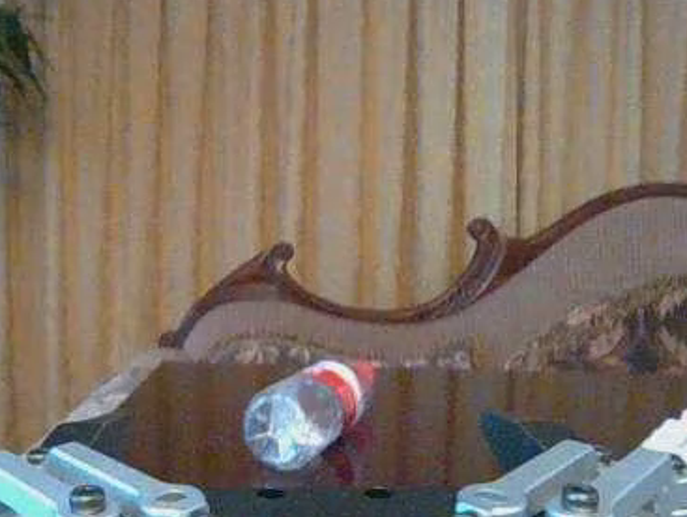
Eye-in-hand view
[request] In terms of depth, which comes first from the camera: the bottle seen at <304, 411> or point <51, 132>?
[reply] bottle seen at <304, 411>
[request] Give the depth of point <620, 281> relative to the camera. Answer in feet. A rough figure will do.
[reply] 7
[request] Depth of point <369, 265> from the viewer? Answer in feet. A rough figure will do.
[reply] 9
